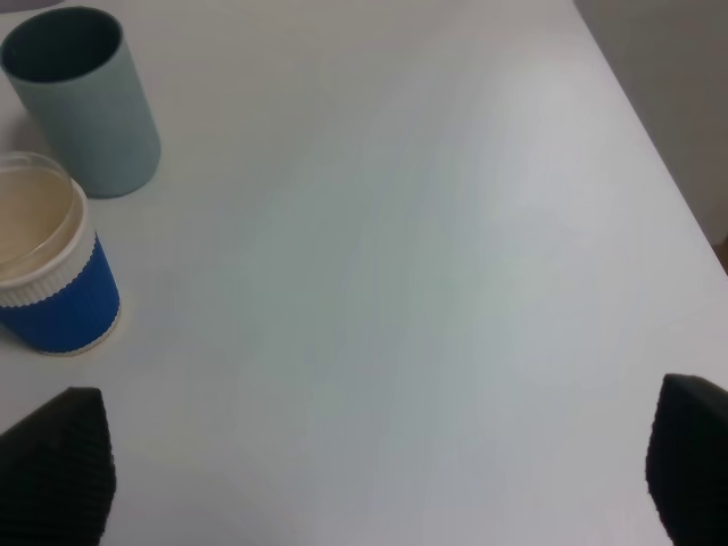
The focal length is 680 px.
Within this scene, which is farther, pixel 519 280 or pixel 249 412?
pixel 519 280

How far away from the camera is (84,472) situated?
109mm

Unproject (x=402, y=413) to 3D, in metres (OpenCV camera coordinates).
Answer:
(0.021, 0.071, 0.357)

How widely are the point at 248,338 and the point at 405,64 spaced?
26.9 cm

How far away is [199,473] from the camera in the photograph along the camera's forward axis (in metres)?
0.340

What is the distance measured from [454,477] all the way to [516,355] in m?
0.078

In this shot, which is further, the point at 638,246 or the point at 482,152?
the point at 482,152

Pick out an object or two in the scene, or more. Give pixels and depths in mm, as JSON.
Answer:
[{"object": "teal cup", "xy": [80, 102], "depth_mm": 388}]

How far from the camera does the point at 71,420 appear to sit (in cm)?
10.3

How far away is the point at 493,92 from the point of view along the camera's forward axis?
512 millimetres

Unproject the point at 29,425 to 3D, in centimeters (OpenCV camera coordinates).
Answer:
(-4.8, 2.2, 10.0)

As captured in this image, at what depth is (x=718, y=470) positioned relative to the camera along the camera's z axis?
10.2 centimetres

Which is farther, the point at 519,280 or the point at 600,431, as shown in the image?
the point at 519,280

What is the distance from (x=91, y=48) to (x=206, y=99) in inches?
4.14

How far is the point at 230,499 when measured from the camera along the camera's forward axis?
1.089 ft

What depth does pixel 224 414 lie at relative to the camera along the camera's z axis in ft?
1.179

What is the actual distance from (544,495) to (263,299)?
0.612 ft

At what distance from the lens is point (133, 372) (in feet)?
1.236
